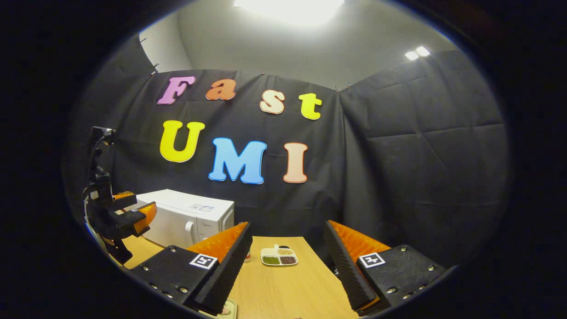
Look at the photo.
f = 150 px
Question: checking depth order, the surface at x=189, y=165 or the surface at x=406, y=114 nearer the camera?
Answer: surface at x=406, y=114

Question: closer one? the surface at x=391, y=228 / the surface at x=307, y=199
Answer: surface at x=391, y=228

Question: Could you tell me how far apart the surface at x=391, y=228 and the surface at x=406, y=114 really are? Give it in metres. Number only.
Answer: 0.661

Question: Work out how far the surface at x=233, y=155 is from the camera's viewpoint. Give it in metres. Number only.
Answer: 0.930

Question: Camera distance of the surface at x=210, y=133? Give it in metres. Number only.
Answer: 0.905

Question: what depth is the surface at x=285, y=220 at
Give it in metres. Number only.
Answer: 0.937

Question: From the surface at x=307, y=199, how far is the surface at x=233, y=155? Give it in metres. Number only.
Answer: 0.607

